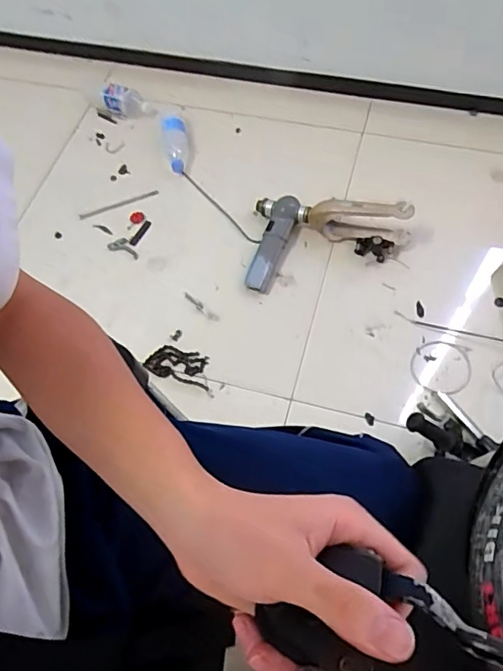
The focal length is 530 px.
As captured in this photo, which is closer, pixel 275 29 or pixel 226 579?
pixel 226 579

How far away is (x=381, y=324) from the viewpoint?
116.7cm

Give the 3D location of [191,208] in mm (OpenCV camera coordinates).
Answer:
(-153, -324, 1354)

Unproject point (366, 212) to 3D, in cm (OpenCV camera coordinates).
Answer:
(25.9, -27.8, 119.8)

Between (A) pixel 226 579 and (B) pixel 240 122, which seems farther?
(B) pixel 240 122

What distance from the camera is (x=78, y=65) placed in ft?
5.048

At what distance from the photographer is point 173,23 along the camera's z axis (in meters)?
1.511

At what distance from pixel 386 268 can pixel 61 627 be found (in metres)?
1.008

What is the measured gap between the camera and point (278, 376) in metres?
1.133

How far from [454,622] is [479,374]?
0.995 meters

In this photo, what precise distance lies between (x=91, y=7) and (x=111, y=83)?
0.737 ft

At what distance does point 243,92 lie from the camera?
4.871 ft

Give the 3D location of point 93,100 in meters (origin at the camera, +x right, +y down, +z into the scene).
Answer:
(-0.453, -0.674, 1.521)

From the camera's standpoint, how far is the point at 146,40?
156.1cm

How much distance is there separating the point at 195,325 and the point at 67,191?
1.816ft

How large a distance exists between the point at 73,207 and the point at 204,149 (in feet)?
1.322

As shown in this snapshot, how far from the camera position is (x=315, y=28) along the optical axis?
1358 mm

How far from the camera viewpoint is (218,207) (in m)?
1.350

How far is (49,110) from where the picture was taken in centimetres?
151.7

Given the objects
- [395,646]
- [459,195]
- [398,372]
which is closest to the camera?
[395,646]

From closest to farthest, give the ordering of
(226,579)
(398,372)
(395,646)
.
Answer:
(395,646) → (226,579) → (398,372)

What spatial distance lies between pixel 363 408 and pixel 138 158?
0.883m

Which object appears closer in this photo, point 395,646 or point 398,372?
point 395,646
